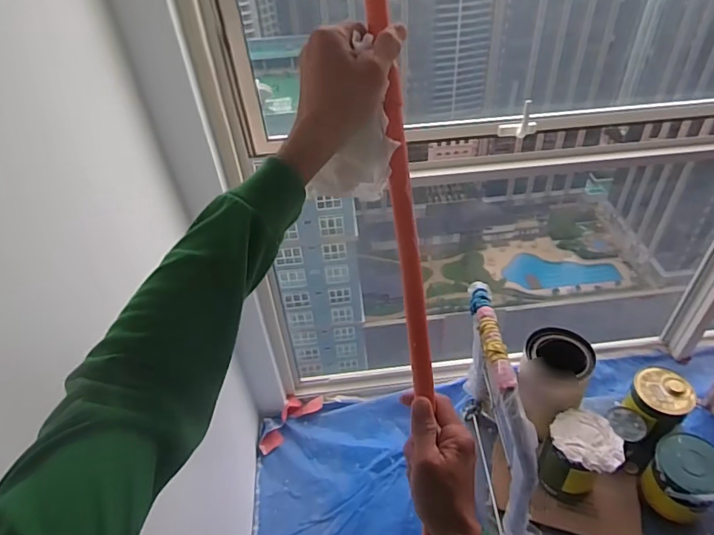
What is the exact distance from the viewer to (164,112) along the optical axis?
3.486ft

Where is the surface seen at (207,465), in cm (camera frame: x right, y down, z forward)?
(-46.4, 61.6, 155.5)

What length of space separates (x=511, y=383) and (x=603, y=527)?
759mm

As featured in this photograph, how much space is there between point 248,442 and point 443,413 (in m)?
1.39

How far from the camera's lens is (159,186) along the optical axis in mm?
1066

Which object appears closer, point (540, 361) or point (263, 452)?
point (540, 361)

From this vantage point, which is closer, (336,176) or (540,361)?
(336,176)

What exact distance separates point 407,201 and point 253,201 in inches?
5.56

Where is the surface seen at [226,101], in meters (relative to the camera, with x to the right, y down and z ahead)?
(-0.307, -0.392, 1.177)

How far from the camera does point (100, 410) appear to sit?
32.1 centimetres

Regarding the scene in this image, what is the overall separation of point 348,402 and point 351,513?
0.40m

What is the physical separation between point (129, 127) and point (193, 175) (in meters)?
0.20

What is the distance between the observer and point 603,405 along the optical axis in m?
1.61

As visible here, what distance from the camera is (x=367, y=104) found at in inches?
16.22

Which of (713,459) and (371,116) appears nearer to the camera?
(371,116)

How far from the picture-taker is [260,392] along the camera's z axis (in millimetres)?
1744

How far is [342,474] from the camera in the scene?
5.616ft

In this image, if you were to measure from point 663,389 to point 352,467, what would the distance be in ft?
3.44

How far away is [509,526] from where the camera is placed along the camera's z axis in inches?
46.42

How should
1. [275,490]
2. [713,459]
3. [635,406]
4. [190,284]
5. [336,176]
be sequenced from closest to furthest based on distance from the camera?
[190,284], [336,176], [713,459], [635,406], [275,490]

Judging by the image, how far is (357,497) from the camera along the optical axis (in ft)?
5.56

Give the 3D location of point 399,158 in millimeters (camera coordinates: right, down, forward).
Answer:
(38, -98, 442)

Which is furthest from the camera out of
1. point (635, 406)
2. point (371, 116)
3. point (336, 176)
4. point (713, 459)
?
point (635, 406)
